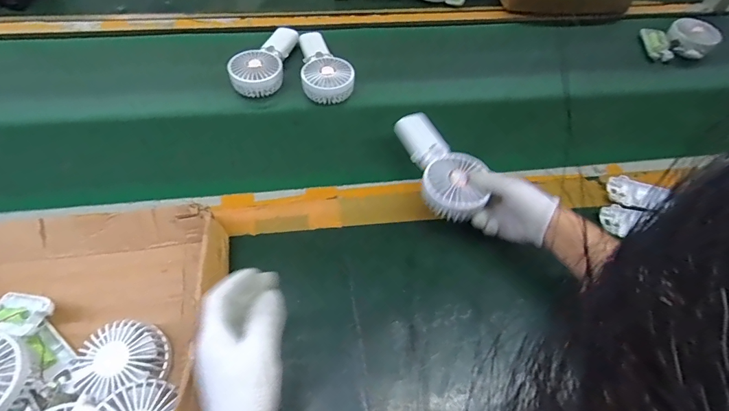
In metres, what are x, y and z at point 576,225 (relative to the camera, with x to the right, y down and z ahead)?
(0.249, 0.024, 0.479)

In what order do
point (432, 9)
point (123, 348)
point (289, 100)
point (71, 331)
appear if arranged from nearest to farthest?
point (123, 348) < point (71, 331) < point (289, 100) < point (432, 9)

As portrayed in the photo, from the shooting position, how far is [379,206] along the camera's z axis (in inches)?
22.95

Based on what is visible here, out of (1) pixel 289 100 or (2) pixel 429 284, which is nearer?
(2) pixel 429 284

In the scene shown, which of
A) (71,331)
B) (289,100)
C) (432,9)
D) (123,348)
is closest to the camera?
(123,348)

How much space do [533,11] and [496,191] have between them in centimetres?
62.1

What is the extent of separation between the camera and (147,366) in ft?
1.373

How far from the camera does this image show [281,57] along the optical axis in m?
0.737

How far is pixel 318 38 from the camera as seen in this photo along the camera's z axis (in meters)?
0.763

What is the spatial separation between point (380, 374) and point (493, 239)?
0.227 metres

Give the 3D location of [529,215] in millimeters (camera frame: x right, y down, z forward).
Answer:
(202, 12, 499)

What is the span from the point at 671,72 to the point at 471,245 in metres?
0.643

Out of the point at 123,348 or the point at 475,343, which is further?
the point at 475,343

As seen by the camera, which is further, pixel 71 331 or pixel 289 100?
pixel 289 100

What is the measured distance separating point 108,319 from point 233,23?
0.596 meters

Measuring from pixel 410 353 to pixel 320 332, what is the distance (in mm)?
109

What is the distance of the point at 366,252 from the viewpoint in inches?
21.75

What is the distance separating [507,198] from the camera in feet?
1.664

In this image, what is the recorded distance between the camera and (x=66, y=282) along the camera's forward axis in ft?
1.647

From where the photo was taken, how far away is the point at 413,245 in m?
0.558

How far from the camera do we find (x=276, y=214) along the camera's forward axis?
572 mm

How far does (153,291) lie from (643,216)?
66.7cm

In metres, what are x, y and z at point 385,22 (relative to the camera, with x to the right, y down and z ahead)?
(0.044, -0.386, 0.858)
